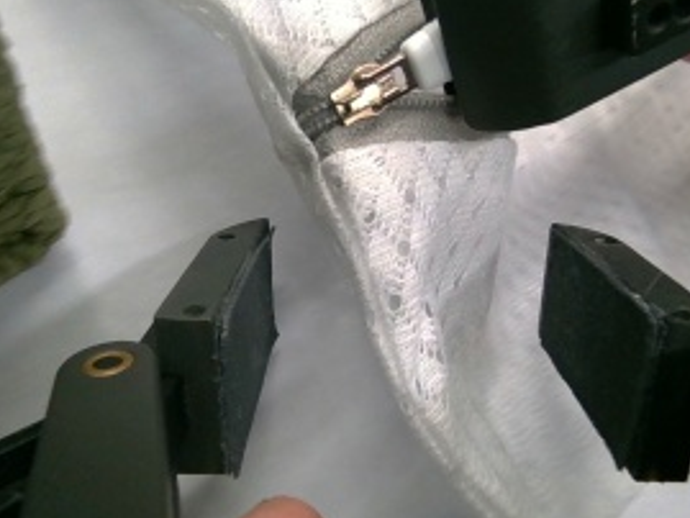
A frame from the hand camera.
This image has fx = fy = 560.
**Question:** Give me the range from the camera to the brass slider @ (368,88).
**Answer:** 83 mm.

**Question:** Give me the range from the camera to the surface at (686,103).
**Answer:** 173 mm.

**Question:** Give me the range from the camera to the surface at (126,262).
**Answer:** 111 mm.

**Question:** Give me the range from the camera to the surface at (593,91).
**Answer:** 70 mm.

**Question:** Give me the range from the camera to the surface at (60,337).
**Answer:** 101 mm.

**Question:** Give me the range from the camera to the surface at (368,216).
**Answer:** 88 mm.

